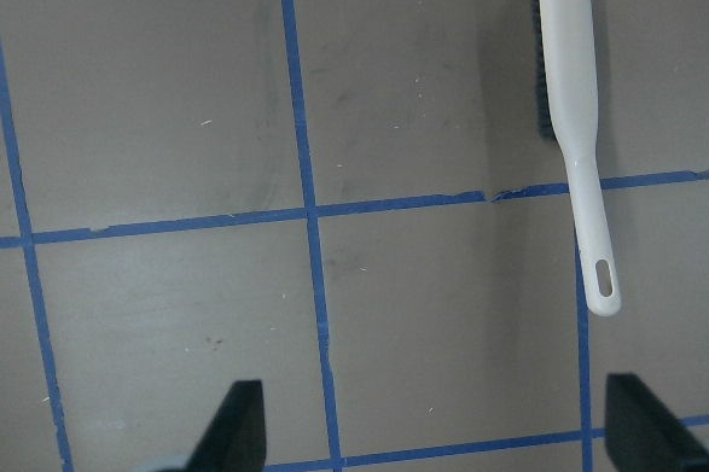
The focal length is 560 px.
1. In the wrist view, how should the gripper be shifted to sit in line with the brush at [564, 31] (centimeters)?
11.9 cm to the right / 14.8 cm up
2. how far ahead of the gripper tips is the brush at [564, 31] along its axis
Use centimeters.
around 28.3 cm
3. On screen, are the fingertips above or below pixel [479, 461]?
above
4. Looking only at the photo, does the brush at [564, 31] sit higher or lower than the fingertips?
higher
